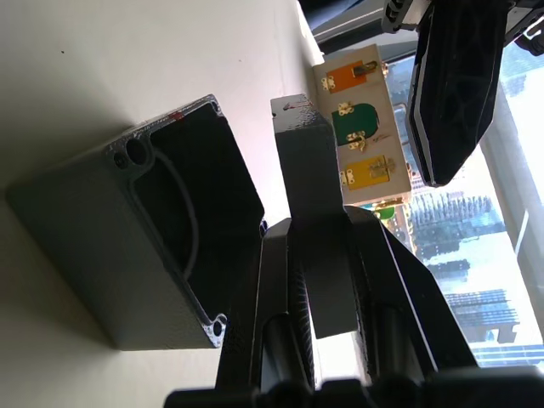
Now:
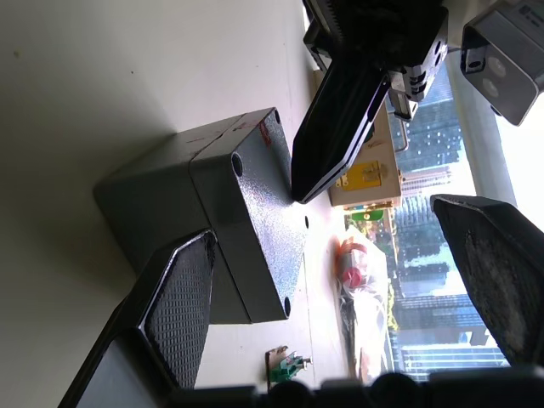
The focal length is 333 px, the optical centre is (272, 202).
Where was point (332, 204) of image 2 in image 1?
hidden
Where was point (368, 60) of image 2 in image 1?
moved
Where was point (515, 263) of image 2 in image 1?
on the gripper
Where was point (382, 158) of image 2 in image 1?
[389, 152]
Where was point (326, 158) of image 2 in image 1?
moved
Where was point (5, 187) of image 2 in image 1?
out of view
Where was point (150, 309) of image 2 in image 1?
on the gripper
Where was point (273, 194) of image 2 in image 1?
moved
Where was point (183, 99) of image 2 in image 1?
[143, 87]
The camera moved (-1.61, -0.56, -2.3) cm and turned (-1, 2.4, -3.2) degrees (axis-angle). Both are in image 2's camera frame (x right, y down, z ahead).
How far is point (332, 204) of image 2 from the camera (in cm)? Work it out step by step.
Match in image 1: hidden, so can't triangulate
Depth by eye ~ 55.5 cm
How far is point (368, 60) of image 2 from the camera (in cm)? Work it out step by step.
Match in image 1: it moved, so can't triangulate
Depth by eye ~ 14.0 cm
